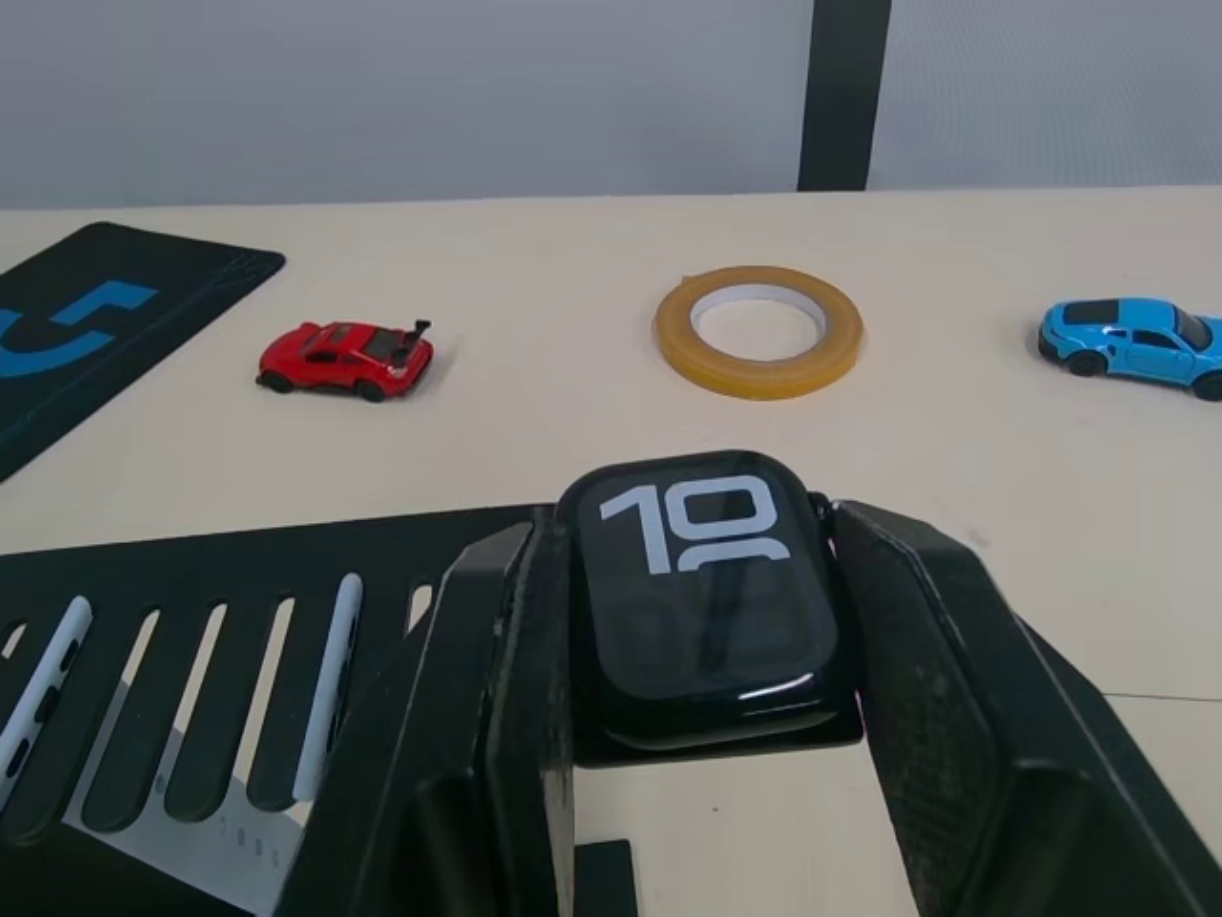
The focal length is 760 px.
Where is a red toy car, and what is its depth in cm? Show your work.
Location: (344, 358)
Opposite edges: (260, 361), (430, 361)
Apparent size = 430 - 260 = 170 px
Physical size ≈ 9.9 cm
Depth = focal length * physical size / apparent size = 760 * 9.9 / 170 = 44.3 cm
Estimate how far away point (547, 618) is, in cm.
7.5
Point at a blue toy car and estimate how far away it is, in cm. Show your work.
Location: (1127, 344)
Opposite edges: (1126, 380), (1142, 299)
Apparent size = sqrt((1142 - 1126)^2 + (380 - 299)^2) = 83 px
Physical size ≈ 4.3 cm
Depth = focal length * physical size / apparent size = 760 * 4.3 / 83 = 39.4 cm
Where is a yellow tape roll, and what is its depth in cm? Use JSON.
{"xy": [760, 329], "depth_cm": 44.2}
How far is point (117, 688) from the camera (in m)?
0.111
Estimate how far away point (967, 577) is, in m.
0.072
